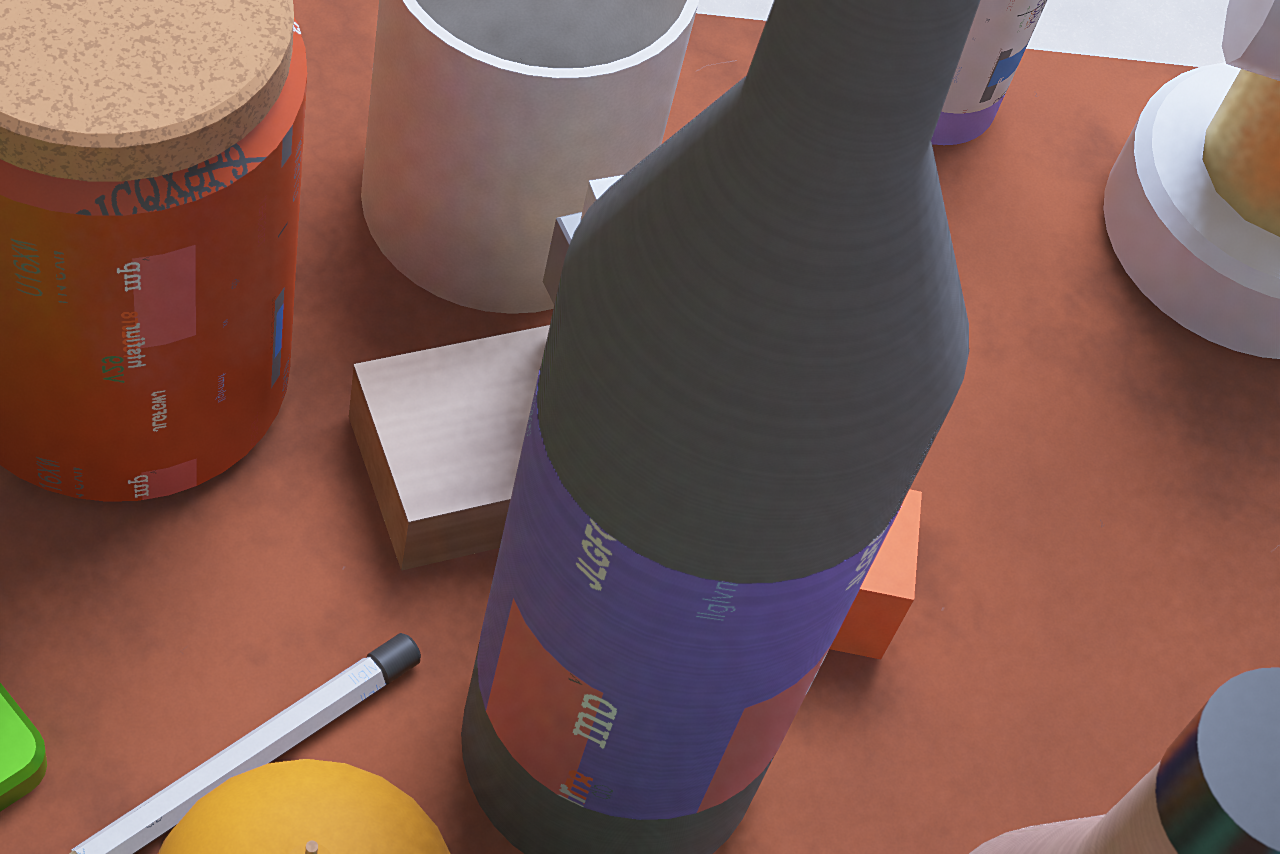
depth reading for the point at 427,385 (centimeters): 57
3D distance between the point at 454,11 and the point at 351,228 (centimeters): 7
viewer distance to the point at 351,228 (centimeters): 63
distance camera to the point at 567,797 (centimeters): 50
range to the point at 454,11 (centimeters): 62
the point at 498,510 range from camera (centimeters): 56
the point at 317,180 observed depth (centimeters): 64
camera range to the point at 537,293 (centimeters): 62
